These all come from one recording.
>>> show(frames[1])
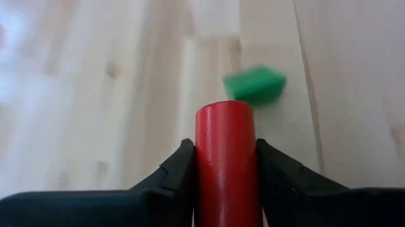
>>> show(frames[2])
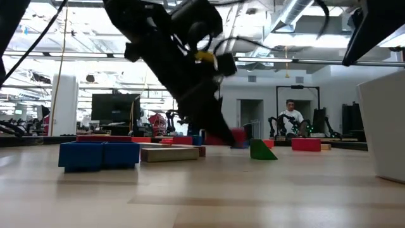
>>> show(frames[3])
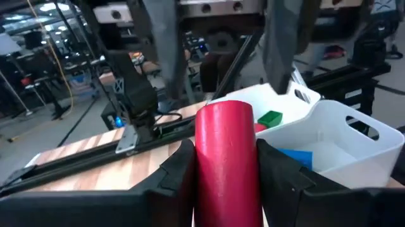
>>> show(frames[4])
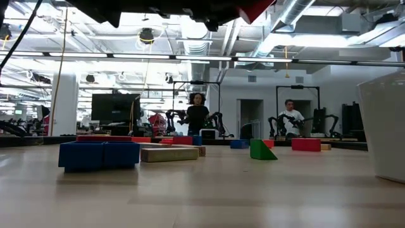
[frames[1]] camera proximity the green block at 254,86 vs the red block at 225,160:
The red block.
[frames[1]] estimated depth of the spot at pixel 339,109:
5.2in.
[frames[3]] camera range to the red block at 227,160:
3.3in.
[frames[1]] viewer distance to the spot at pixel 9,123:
6.3in.
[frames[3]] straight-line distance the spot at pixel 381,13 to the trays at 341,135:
13.8in.
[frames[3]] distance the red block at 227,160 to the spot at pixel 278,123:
15.1in.
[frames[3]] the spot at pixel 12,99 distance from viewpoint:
172.7in.
